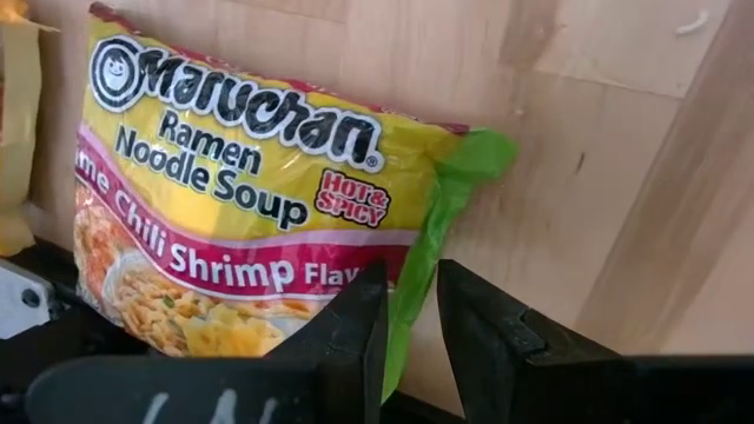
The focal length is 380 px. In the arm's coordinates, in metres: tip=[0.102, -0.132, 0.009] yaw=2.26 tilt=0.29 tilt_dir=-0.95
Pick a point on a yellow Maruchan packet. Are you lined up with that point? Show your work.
Yellow Maruchan packet: pixel (260, 184)
Where the gripper would land: (415, 282)
Gap right in the image: about -0.038 m
Gap up in the image: about 0.029 m
Image right, in the arm's axes = (cos(yaw), sin(yaw)) = (cos(2.26), sin(2.26)) = (-0.636, 0.772)
Image up, in the arm's axes = (-sin(yaw), cos(yaw)) = (-0.772, -0.636)
Move = gap right * image right + gap up * image up = -0.038 * (-0.636, 0.772) + 0.029 * (-0.772, -0.636) = (0.002, -0.048) m
New position = tip + move = (0.102, -0.132) + (0.002, -0.048) = (0.104, -0.180) m
Length of the move = sqrt(0.002^2 + (-0.048)^2) = 0.048 m
Lined up (within 0.02 m)? 0.048 >= 0.02, so no
